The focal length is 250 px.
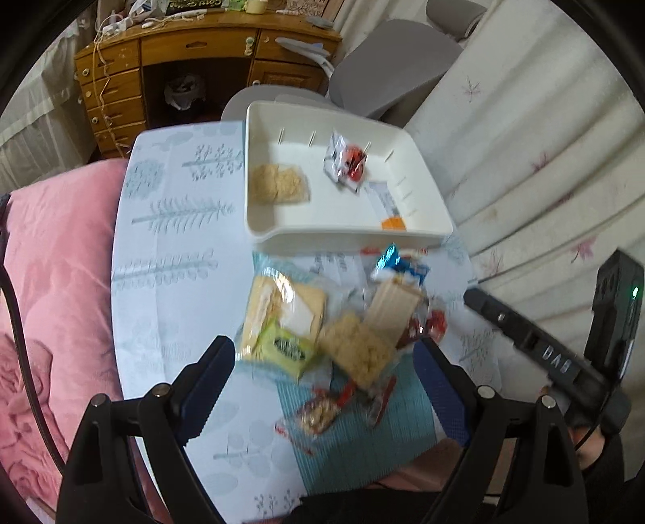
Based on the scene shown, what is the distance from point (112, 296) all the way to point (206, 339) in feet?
0.49

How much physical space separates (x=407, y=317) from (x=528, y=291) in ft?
0.96

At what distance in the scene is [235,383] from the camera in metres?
0.27

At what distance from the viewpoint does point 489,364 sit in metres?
0.41

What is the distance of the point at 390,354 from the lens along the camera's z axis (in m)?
0.29

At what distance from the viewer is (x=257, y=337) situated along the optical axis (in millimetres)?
267

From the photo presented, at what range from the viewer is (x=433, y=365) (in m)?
0.09

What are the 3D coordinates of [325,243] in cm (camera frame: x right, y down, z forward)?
(0.6, -3.9, 31.7)

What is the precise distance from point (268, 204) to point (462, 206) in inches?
16.57

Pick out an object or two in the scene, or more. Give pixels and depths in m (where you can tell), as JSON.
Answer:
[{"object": "bench", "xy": [169, 258], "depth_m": 0.287}, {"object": "red-and-white packet", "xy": [347, 161], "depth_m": 0.377}, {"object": "cracker pack", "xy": [278, 183], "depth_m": 0.346}, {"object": "white tray", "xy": [258, 225]}]

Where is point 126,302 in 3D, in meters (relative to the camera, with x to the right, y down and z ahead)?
(-0.251, 0.038, 0.247)

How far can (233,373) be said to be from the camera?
269 mm

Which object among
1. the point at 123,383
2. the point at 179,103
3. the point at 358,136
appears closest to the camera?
the point at 123,383

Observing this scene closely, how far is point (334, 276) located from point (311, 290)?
2.44 inches

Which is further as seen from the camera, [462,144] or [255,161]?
[462,144]

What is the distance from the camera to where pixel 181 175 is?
330 mm

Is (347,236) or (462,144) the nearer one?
(347,236)

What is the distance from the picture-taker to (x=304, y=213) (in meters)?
0.38
